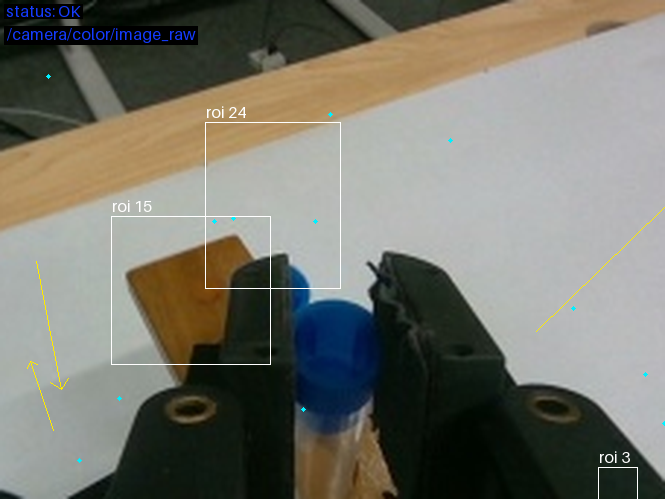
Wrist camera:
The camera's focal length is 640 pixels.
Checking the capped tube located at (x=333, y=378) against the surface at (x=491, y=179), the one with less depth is the capped tube located at (x=333, y=378).
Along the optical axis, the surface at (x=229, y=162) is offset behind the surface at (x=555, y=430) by 28.4 cm.
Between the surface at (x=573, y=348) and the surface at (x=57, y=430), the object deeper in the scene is the surface at (x=573, y=348).
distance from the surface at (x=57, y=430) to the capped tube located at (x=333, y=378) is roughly 18.3 cm
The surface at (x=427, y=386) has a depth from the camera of 7.7 cm.
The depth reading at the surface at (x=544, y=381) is 26.3 cm.
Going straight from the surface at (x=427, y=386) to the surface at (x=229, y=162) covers 29.1 cm.
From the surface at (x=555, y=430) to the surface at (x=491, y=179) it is 29.5 cm.
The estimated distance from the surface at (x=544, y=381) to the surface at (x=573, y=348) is 2.3 cm.
